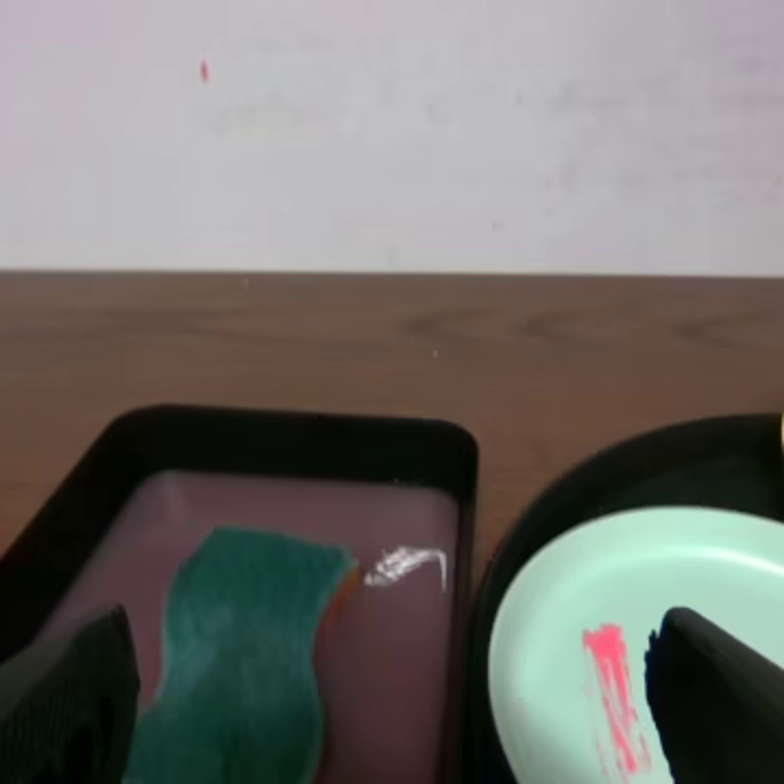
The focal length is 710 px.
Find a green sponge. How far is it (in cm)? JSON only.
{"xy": [229, 730], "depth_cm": 22.6}
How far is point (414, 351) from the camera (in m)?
0.497
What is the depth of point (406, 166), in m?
0.559
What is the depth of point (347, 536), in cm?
34.0
